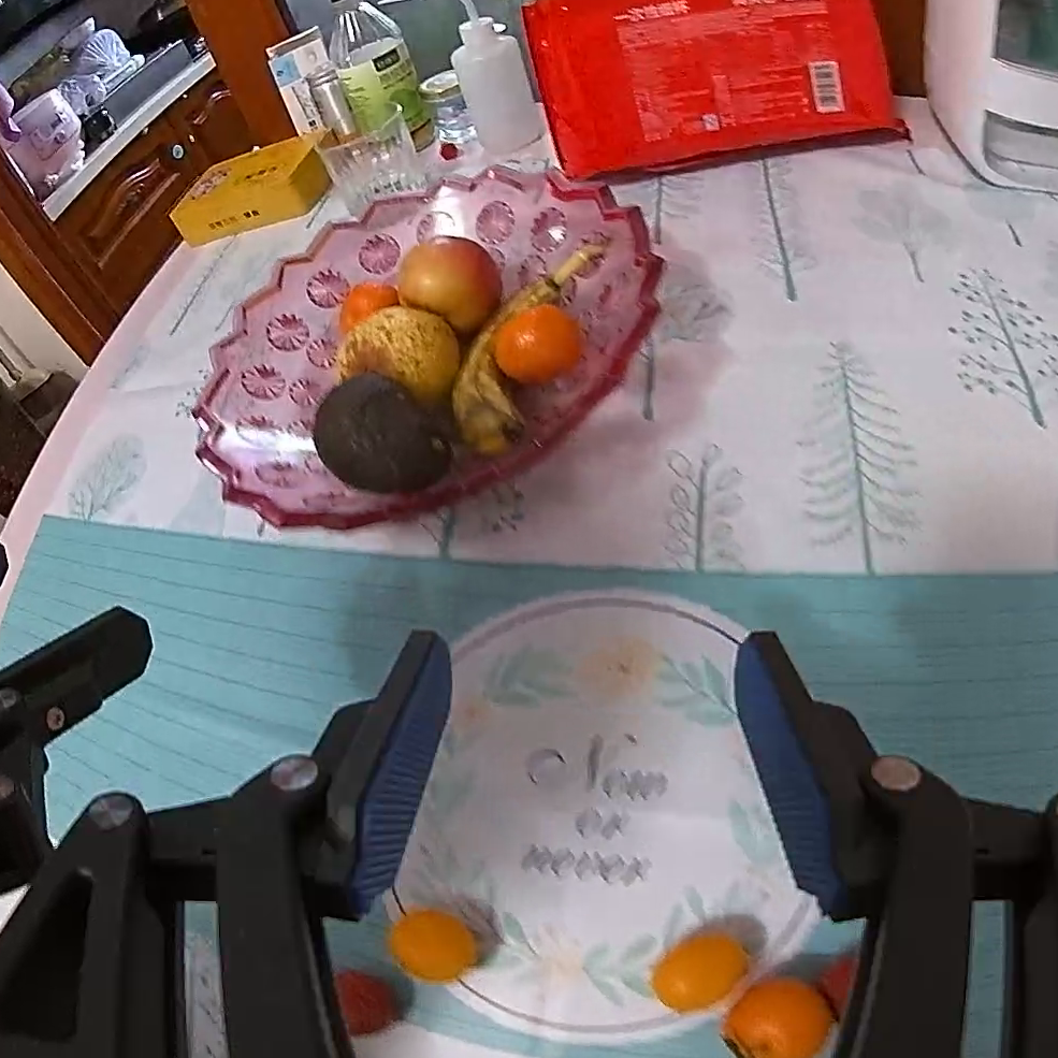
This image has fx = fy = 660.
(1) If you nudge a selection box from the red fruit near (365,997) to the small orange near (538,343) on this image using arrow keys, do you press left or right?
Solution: right
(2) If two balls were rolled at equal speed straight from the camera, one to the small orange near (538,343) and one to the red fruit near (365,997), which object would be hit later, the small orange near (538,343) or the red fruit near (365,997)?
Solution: the small orange
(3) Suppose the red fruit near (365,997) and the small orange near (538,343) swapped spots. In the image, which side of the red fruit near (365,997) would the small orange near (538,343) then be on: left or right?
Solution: left
